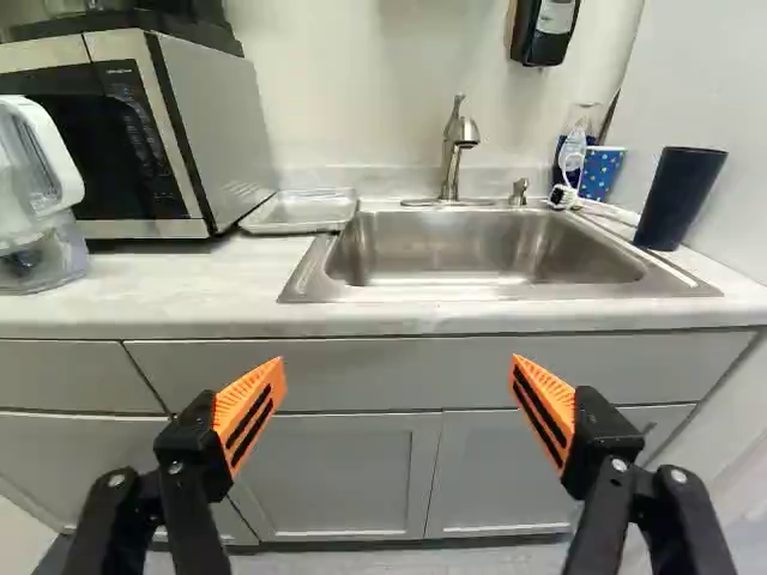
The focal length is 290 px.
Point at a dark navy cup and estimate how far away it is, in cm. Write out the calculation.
Position in the image: (688, 170)
Opposite edges: (662, 250), (696, 149)
Size in pixels = √((696 − 662)² + (250 − 149)²) = 107 px
Physical size ≈ 16.8 cm
Distance = focal length × physical size ÷ size in pixels = 290 × 16.8 ÷ 107 = 45.5 cm
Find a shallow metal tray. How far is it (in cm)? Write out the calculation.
Position in the image: (291, 210)
Opposite edges: (250, 214), (355, 209)
Size in pixels = √((355 − 250)² + (214 − 209)²) = 105 px
Physical size ≈ 24.4 cm
Distance = focal length × physical size ÷ size in pixels = 290 × 24.4 ÷ 105 = 67.4 cm
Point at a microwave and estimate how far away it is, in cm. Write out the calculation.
Position in the image: (156, 113)
Opposite edges: (125, 28), (150, 238)
Size in pixels = √((150 − 125)² + (238 − 28)²) = 211 px
Physical size ≈ 29.6 cm
Distance = focal length × physical size ÷ size in pixels = 290 × 29.6 ÷ 211 = 40.7 cm
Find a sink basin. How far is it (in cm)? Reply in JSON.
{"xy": [499, 252], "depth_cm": 79.6}
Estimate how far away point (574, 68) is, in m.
0.722
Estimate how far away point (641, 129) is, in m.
0.608
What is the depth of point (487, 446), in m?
0.530
